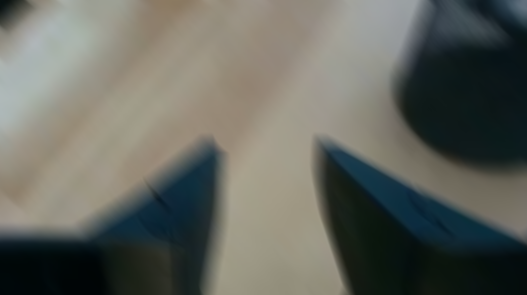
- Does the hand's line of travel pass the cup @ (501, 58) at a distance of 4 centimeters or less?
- no
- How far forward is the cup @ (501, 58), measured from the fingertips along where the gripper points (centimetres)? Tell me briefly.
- 4.0 centimeters forward.
